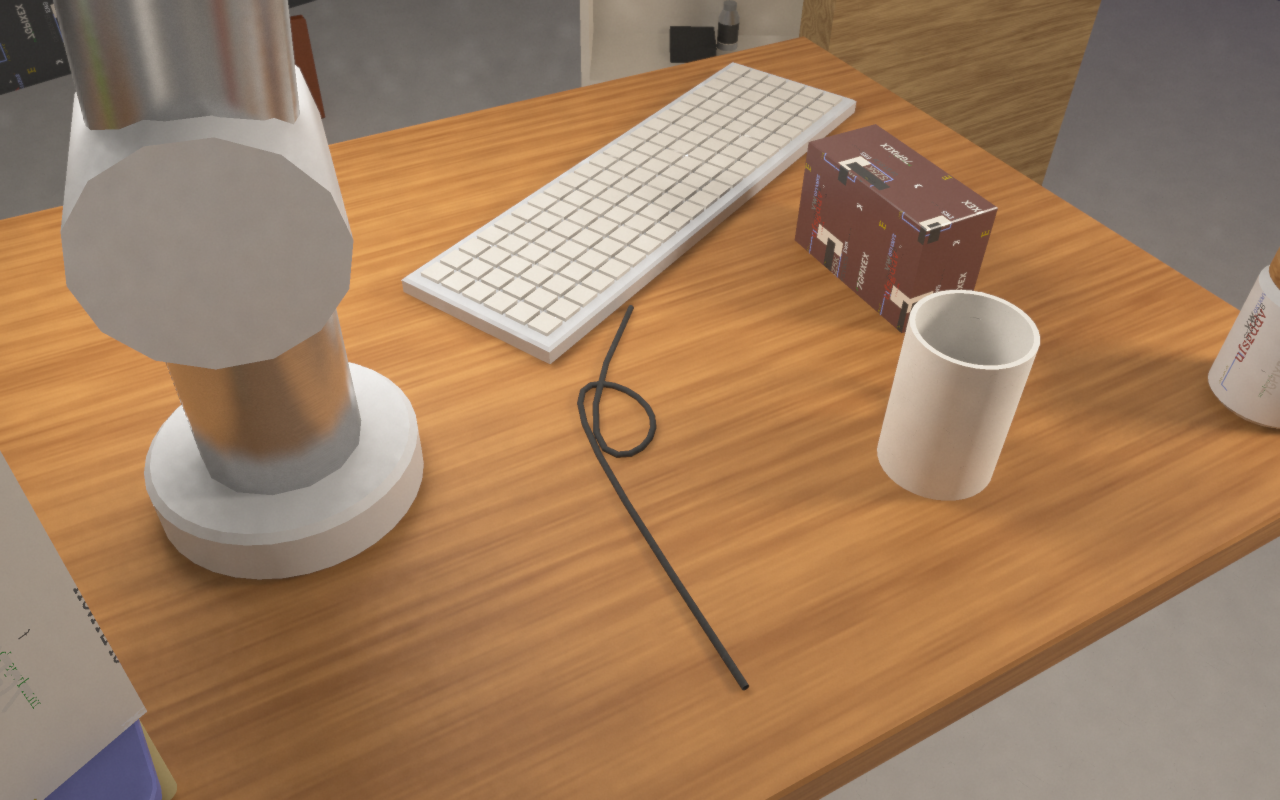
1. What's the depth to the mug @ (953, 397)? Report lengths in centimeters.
Around 53.5 centimeters.
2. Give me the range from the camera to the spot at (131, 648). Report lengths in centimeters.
Around 50.2 centimeters.
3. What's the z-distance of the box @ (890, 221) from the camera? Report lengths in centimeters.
Around 66.8 centimeters.
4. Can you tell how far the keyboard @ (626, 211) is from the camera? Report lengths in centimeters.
Around 77.0 centimeters.
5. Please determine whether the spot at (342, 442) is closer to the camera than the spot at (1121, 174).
Yes.
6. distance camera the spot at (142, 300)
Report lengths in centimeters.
Around 41.6 centimeters.
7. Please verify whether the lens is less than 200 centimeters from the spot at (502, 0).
No.
